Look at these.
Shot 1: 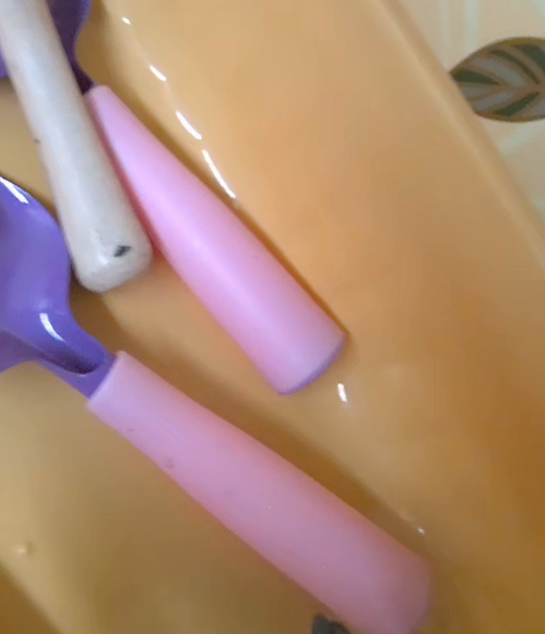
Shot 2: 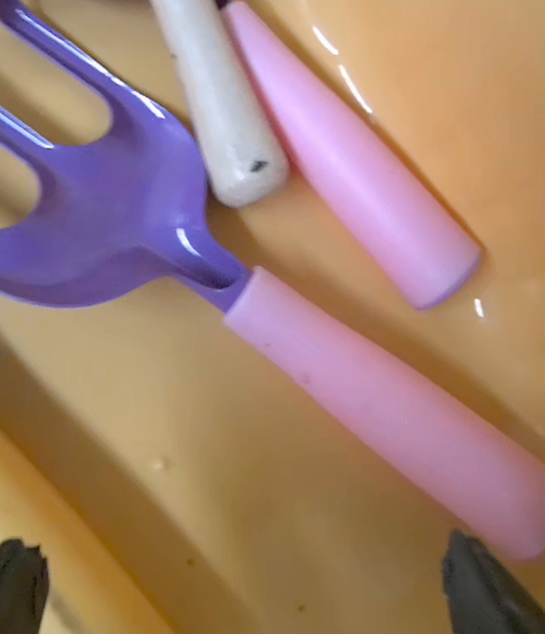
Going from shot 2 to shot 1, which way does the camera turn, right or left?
Right
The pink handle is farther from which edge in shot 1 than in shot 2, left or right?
Right
